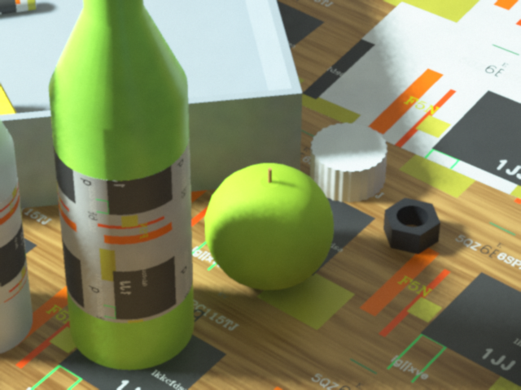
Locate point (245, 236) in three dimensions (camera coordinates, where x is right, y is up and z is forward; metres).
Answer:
(-0.009, -0.025, 1.079)

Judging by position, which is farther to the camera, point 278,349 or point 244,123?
point 244,123

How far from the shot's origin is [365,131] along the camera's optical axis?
47.34 inches

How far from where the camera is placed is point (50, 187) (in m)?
1.175

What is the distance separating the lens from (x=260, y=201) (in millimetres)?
1081

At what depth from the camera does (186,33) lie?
4.346 feet

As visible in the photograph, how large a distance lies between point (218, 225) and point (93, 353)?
108 millimetres

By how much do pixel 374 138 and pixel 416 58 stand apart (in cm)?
13.3

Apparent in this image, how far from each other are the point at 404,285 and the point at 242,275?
0.108 m

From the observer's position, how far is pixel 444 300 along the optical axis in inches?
44.11

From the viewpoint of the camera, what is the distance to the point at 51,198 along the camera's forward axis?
1181 mm

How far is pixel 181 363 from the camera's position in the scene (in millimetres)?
1078

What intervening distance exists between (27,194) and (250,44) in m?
0.230

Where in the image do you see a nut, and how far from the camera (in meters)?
[414,217], 1.168 meters

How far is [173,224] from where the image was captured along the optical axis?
1.015 m

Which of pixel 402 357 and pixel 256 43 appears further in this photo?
pixel 256 43

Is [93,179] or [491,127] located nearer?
[93,179]

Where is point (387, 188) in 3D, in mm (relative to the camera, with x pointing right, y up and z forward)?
(85, 4, 1199)
